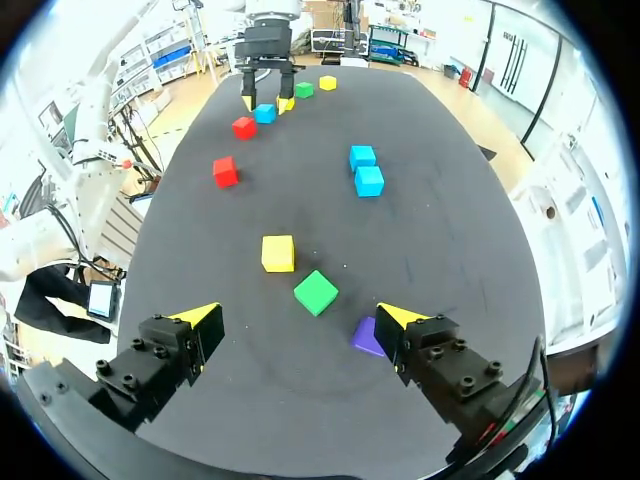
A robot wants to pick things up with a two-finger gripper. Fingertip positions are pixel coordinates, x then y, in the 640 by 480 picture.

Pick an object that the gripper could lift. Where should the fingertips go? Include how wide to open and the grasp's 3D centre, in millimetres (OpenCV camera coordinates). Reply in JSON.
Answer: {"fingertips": [[296, 314], [334, 279]], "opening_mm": 53, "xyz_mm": [9, 65, 207]}

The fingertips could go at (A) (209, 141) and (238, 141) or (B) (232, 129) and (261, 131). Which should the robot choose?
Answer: B

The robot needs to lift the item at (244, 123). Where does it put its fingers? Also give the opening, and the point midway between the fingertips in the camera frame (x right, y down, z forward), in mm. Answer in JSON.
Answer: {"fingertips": [[233, 141], [258, 123]], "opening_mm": 66, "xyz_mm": [-112, -188, 350]}

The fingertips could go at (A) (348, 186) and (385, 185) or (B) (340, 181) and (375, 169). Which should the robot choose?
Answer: A

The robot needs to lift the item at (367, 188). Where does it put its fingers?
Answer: [[351, 203], [386, 175]]

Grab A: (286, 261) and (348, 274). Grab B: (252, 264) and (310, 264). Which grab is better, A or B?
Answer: B

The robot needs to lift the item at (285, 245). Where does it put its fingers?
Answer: [[258, 258], [304, 257]]

